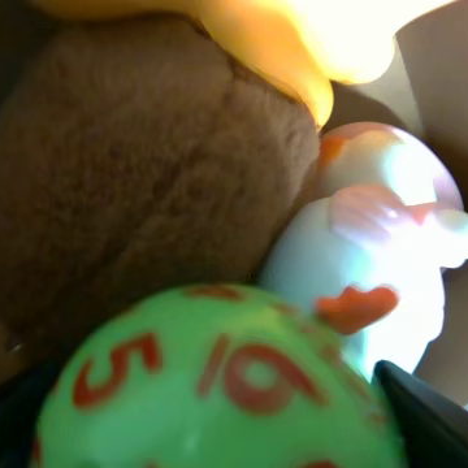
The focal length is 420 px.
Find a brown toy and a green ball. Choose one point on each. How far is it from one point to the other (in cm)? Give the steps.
Brown toy: pixel (130, 200), depth ≈ 9.1 cm
Green ball: pixel (208, 384), depth ≈ 6.4 cm
Gap in the image plane ≈ 3.4 cm
Depth gap = 9.1 − 6.4 = 2.7 cm
Distance = √(gap in the image plane² + depth gap²) = √(3.4² + 2.7²) = 4.3 cm
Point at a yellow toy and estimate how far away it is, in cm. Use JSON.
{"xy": [310, 43], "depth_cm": 11.3}
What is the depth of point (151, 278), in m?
0.10
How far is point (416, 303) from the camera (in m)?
0.10
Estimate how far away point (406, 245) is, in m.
0.10
